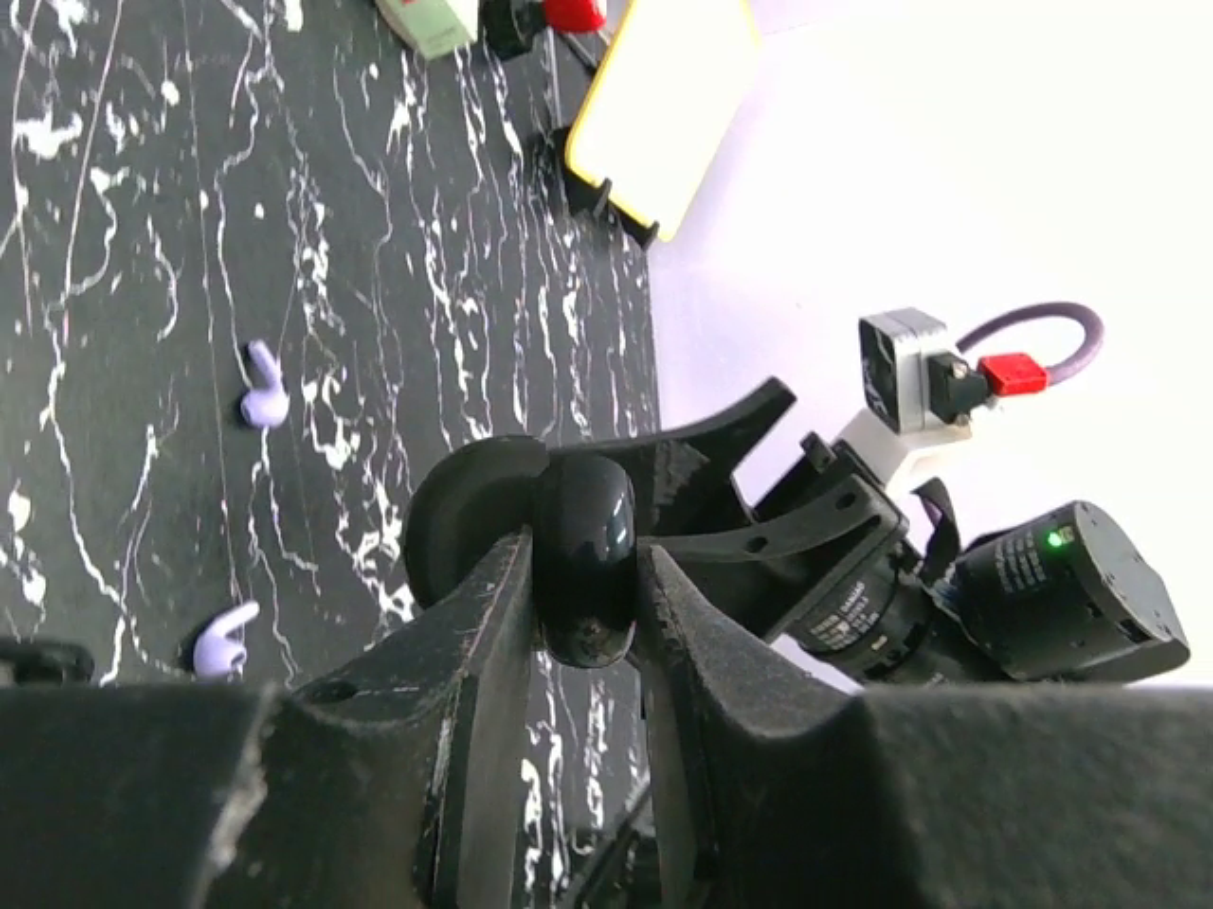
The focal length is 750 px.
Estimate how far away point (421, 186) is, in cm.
40.5
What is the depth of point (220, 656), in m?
0.248
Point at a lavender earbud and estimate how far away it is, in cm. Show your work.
Position in the image: (268, 402)
Endpoints: (262, 426), (272, 352)
Size in the image = √((272 − 262)² + (426 − 352)²) = 75 px
Physical size ≈ 2.8 cm
Distance = focal length × physical size / size in the image = 750 × 2.8 / 75 = 28.0 cm
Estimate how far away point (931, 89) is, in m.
0.744
